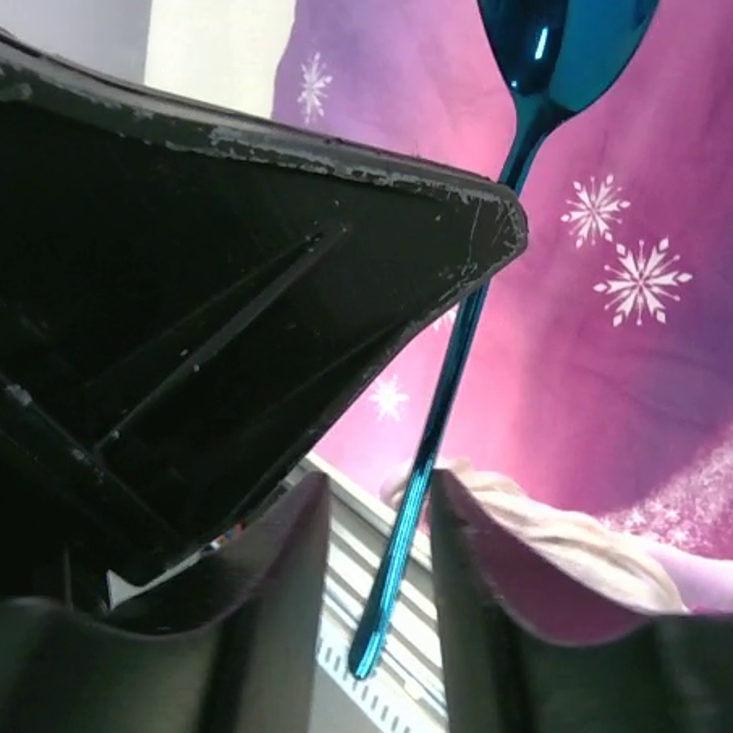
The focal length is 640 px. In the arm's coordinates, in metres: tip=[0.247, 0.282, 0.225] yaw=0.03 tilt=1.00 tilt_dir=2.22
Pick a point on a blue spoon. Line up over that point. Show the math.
Blue spoon: at (560, 49)
Where the gripper would land: (672, 400)
Gap right in the image ~ 0.046 m, after correcting for the viewing angle (in raw pixels, the point is left of the landing spot)
Gap up in the image ~ 0.083 m
Image right, in the arm's axes = (cos(yaw), sin(yaw)) = (cos(0.03), sin(0.03)) = (1.000, 0.030)
Image up, in the arm's axes = (-sin(yaw), cos(yaw)) = (-0.030, 1.000)
Move = gap right * image right + gap up * image up = 0.046 * (1.000, 0.030) + 0.083 * (-0.030, 1.000) = (0.044, 0.084) m
Target = tip + move = (0.247, 0.282) + (0.044, 0.084) = (0.291, 0.366) m
Length of the move = sqrt(0.044**2 + 0.084**2) = 0.095 m
Lined up to begin with (within 0.02 m)? 0.095 >= 0.02, so no
